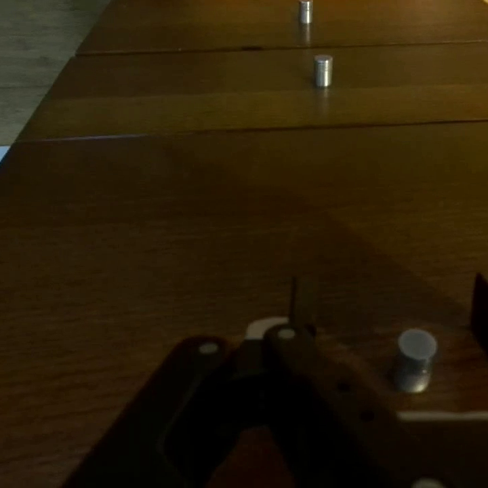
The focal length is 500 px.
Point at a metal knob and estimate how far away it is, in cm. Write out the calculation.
Location: (418, 344)
Endpoints: (409, 391), (420, 329)
Size in pixels = sqrt((420 - 409)^2 + (391 - 329)^2) = 63 px
Actual size: about 1.9 cm
Distance from the camera = focal length * actual size / size in pixels = 500 * 1.9 / 63 = 15.1 cm
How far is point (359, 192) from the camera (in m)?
0.233
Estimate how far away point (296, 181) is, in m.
0.240
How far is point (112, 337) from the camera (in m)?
0.167
